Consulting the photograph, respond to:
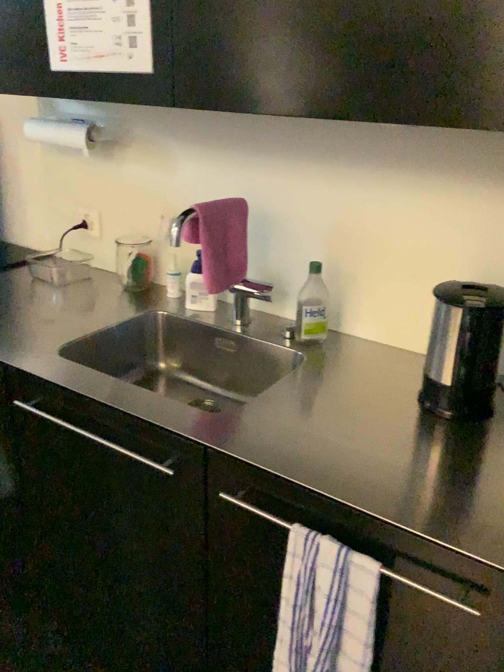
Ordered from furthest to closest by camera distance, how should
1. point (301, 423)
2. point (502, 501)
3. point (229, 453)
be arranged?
1. point (301, 423)
2. point (229, 453)
3. point (502, 501)

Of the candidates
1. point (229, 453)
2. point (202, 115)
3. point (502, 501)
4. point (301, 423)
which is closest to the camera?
point (502, 501)

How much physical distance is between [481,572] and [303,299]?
30.7 inches

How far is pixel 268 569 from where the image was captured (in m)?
1.14

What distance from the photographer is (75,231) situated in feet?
6.72

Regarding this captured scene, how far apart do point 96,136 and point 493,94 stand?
1276mm

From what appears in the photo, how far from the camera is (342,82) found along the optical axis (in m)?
1.02

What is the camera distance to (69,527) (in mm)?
1486

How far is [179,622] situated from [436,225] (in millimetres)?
1016

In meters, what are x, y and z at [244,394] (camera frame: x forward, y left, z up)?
(1.58, 0.02, -0.14)

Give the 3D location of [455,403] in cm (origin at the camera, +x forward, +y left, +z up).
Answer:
(118, -38, -13)

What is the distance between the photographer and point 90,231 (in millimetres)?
2008

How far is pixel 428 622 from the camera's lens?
38.2 inches

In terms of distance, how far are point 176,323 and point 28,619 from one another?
0.91 metres

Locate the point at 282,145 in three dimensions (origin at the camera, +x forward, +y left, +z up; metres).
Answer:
(1.53, -0.08, 0.47)

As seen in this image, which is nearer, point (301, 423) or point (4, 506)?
point (301, 423)

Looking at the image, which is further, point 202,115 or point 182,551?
point 202,115

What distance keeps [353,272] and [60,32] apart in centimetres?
85

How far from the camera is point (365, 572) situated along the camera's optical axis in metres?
0.97

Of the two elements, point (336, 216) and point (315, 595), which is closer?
point (315, 595)

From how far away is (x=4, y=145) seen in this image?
212 cm

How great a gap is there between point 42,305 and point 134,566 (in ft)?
2.42

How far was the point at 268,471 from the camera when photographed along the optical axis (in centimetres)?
106
